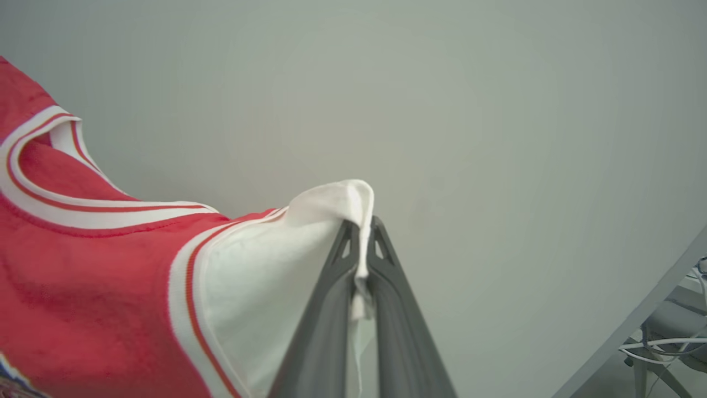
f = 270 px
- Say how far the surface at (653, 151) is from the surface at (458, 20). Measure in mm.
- It comes to 280 mm.
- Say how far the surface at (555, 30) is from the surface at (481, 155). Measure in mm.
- It comes to 157 mm.
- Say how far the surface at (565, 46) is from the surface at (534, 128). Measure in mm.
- It comes to 95 mm.
